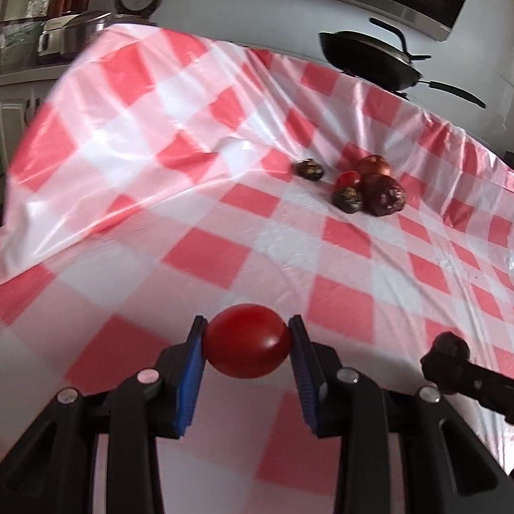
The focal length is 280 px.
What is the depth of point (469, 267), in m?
0.327
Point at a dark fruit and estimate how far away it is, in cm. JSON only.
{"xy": [346, 198], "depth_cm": 33.4}
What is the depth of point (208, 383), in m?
0.142
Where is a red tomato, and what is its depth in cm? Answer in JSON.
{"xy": [246, 340], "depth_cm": 10.3}
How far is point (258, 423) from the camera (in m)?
0.129
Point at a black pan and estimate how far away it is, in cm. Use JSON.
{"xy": [367, 57], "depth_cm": 50.1}
